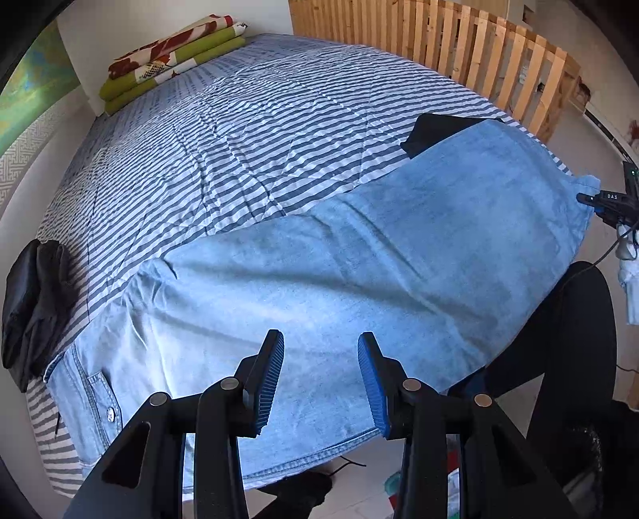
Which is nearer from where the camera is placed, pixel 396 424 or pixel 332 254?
pixel 396 424

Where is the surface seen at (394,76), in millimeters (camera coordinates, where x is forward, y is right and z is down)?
(439, 182, -465)

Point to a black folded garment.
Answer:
[32, 308]

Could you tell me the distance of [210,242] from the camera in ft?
0.83

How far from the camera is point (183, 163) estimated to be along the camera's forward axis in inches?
14.34

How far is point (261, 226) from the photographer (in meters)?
0.26

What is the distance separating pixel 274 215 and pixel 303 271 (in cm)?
9.0

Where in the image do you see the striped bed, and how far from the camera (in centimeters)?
(240, 132), 38.0 centimeters

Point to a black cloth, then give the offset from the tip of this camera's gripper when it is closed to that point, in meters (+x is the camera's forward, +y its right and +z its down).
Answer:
(439, 128), offset (0.185, 0.195, -0.262)

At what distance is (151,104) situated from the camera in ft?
2.13

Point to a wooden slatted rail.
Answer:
(479, 60)

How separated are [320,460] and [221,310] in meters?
0.16

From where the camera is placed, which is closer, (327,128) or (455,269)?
(455,269)

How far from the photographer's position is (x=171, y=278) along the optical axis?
23.6 centimetres

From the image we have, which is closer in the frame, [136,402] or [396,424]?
[396,424]

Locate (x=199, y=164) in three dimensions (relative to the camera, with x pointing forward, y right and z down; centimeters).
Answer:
(35.1, -20.1, -17.6)

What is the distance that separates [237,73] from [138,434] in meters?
0.88

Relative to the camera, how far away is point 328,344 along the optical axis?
206 millimetres

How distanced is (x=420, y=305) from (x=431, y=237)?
0.07 m

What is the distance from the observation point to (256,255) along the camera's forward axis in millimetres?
245

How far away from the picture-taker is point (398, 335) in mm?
195
